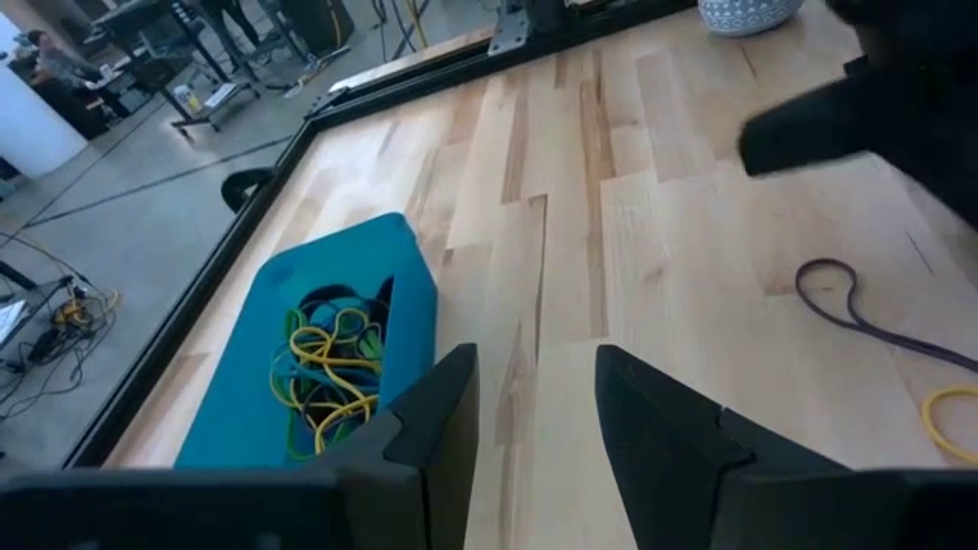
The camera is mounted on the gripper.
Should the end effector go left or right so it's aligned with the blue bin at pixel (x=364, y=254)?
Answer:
left
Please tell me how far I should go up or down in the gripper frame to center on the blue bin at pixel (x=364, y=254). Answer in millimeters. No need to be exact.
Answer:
53 down
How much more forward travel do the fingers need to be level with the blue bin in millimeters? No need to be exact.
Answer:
258
